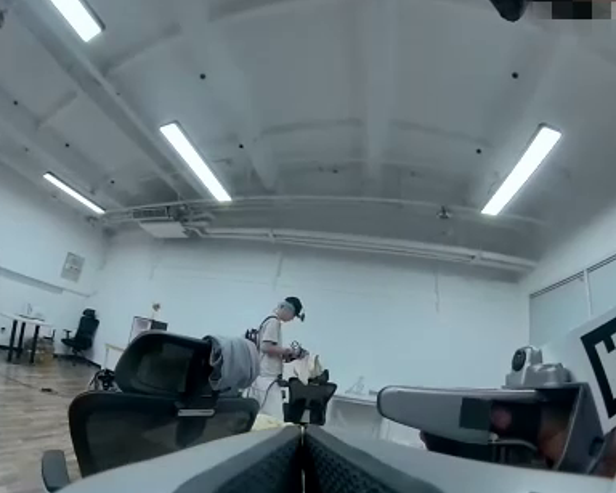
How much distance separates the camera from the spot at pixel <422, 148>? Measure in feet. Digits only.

10.6

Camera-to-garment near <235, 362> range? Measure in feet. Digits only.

1.5

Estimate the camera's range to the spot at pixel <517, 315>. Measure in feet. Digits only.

10.7

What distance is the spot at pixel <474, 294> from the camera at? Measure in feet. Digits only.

11.6

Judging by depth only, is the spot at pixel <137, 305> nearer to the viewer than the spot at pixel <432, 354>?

No

